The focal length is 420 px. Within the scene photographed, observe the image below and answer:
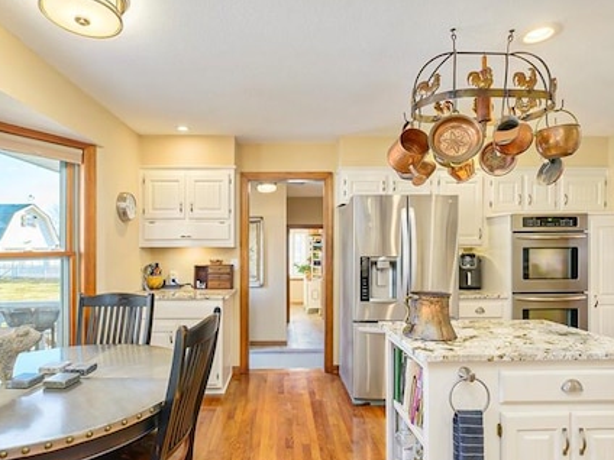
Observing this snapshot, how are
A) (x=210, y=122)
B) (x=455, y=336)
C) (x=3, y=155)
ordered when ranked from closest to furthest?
(x=455, y=336), (x=3, y=155), (x=210, y=122)

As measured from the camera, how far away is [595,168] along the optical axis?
169 inches

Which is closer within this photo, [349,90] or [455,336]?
[455,336]

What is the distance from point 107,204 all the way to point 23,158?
724 millimetres

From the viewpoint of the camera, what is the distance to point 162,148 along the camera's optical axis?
13.8ft

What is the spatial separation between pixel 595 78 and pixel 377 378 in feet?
8.93

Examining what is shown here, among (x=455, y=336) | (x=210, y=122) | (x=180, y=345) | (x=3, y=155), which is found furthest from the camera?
(x=210, y=122)

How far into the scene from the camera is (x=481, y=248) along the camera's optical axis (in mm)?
4265

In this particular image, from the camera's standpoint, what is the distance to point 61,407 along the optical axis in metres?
1.46

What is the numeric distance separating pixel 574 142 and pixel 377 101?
1.67 meters

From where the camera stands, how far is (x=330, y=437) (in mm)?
2885

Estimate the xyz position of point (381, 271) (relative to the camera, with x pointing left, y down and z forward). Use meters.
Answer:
(-0.65, 0.37, 3.64)

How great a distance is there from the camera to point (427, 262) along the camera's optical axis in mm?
3582

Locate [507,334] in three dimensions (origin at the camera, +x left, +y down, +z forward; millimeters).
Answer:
(-977, 516, 2017)

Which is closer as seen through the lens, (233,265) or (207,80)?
(207,80)

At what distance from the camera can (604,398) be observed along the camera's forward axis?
1697 millimetres

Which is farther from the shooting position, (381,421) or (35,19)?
(381,421)

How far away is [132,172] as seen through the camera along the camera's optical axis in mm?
3997

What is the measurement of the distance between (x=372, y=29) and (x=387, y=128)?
71.6 inches

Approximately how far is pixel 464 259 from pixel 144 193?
323cm

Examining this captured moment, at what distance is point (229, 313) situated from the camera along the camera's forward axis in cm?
406

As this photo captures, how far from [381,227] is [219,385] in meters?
2.03

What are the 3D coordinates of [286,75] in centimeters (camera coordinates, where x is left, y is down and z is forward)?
(14, -100, 279)
